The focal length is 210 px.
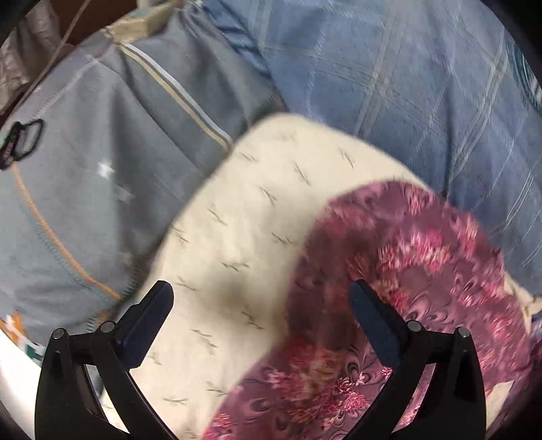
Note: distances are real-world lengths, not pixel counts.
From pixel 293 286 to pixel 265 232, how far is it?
2.00 inches

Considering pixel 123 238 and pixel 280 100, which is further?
pixel 280 100

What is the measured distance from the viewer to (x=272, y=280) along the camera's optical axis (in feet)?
0.530

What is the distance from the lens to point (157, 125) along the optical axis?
147 millimetres

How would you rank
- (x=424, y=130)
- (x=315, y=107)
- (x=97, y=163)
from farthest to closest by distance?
(x=315, y=107), (x=424, y=130), (x=97, y=163)

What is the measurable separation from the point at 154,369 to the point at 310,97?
1.043 feet

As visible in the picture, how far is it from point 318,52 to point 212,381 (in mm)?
321

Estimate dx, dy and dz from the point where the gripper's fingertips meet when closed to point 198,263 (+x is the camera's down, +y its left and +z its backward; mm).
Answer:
(-2, 54, -34)

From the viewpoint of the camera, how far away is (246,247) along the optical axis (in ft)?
0.559

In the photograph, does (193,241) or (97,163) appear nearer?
(97,163)

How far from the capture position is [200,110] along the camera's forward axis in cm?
17.1

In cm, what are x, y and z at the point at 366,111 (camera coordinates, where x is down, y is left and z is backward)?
(-12.4, -11.2, -18.6)

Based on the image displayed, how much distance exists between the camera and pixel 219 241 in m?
0.171

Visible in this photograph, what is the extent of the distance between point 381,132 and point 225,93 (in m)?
0.176

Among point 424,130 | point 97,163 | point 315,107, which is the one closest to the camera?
point 97,163

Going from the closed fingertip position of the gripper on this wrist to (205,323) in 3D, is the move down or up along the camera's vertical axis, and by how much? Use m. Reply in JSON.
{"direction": "down", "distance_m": 0.044}

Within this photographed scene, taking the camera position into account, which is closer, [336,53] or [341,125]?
[336,53]

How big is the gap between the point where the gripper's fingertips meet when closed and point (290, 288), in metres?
0.040

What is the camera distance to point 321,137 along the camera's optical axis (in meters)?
0.203

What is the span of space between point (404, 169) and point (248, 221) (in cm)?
19.2

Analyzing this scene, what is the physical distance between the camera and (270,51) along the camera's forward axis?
17.7 centimetres

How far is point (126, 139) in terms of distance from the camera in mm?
131

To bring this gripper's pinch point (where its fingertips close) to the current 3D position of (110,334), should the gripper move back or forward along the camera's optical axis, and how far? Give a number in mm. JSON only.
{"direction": "back", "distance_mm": 76}

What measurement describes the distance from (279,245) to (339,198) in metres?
0.072

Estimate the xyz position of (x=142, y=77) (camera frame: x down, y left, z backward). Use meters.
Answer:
(-0.133, 0.111, -0.130)

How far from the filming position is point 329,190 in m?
0.189

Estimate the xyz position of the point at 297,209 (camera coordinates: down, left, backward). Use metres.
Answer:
(-0.013, -0.029, -0.183)
